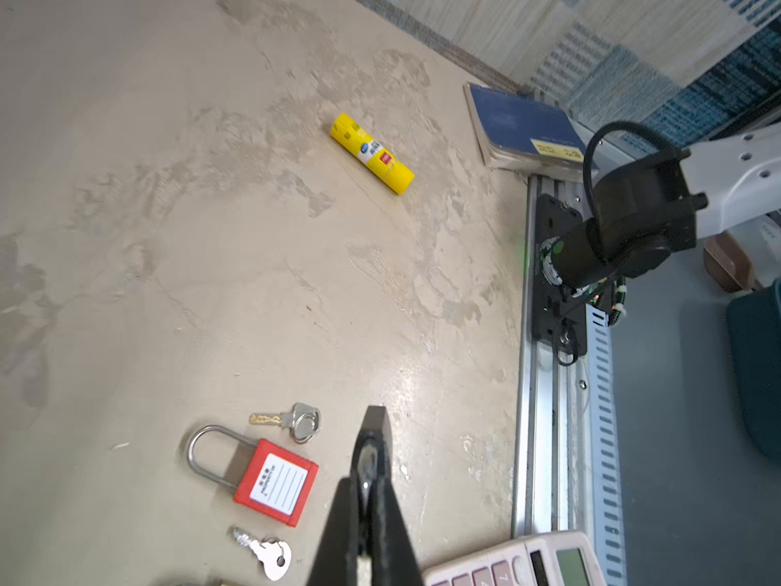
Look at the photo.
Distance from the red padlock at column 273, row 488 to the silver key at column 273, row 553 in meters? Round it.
about 0.04 meters
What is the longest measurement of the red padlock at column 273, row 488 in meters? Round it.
about 0.09 meters
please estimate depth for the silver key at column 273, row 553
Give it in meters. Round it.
about 0.24 meters
